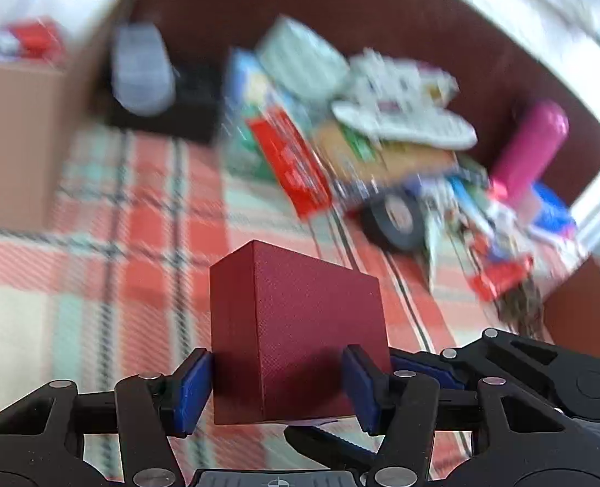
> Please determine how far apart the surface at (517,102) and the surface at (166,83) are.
499 mm
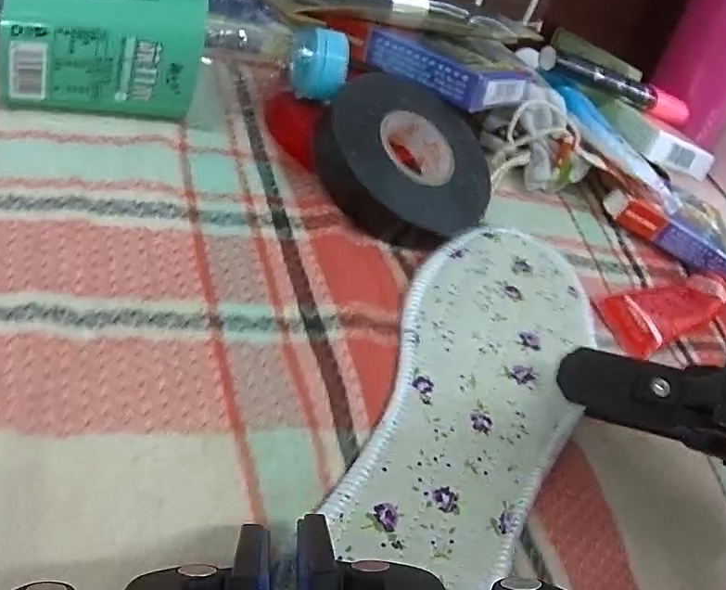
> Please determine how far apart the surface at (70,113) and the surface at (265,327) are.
127 mm
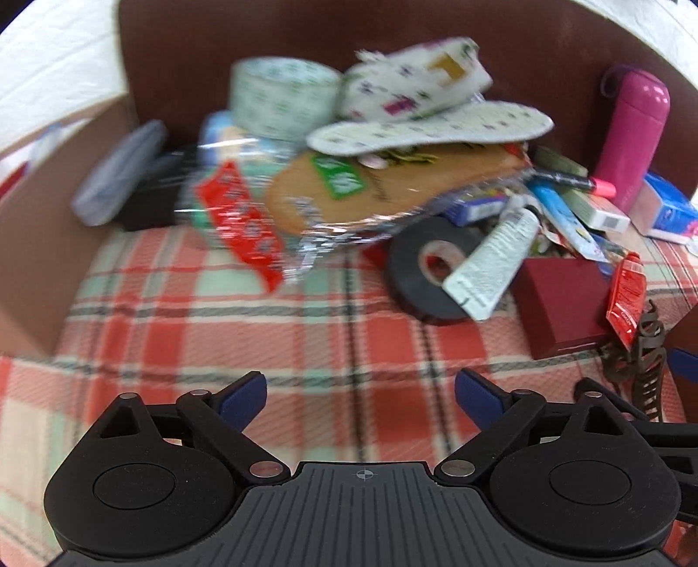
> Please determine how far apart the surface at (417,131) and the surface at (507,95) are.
157 mm
